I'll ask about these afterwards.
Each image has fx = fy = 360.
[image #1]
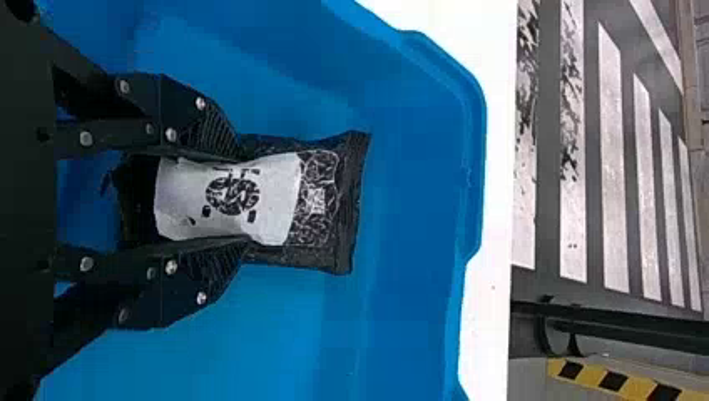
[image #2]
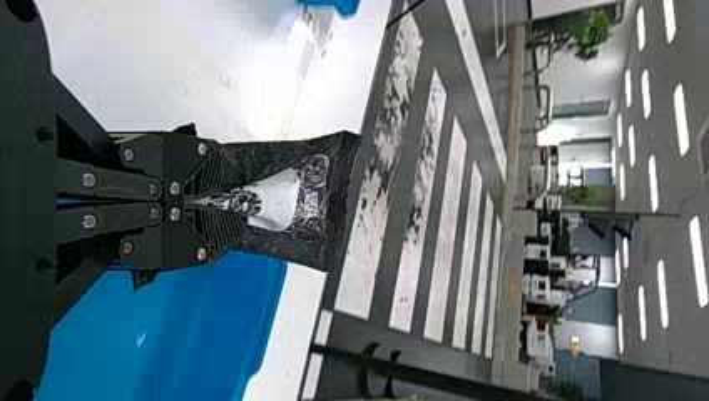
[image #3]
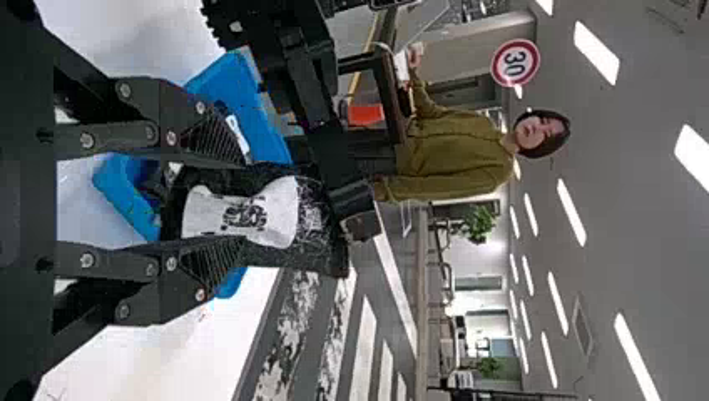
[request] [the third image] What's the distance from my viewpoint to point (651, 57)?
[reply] It's 3.09 metres away.
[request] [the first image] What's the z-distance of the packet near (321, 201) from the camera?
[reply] I'd say 0.21 metres.
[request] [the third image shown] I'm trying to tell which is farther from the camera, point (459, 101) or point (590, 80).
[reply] Point (459, 101) is further away.
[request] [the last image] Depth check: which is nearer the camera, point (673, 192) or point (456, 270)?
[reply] Point (673, 192), by the look of it.
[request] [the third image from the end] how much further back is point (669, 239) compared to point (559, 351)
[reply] 1.97 metres, approximately.
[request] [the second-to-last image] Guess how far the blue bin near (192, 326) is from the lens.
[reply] The depth is 0.34 metres.
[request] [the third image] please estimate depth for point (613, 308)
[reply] Estimated at 4.21 metres.
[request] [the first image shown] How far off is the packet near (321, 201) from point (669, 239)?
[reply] I'd say 5.14 metres.
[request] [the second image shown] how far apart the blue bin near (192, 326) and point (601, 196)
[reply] I'd say 9.44 metres.
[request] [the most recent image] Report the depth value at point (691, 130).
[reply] Depth: 2.63 metres.
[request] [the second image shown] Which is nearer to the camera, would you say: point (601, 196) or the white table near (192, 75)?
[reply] The white table near (192, 75) is the nearer one.
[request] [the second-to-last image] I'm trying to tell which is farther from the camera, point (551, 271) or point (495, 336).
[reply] Probably point (551, 271).
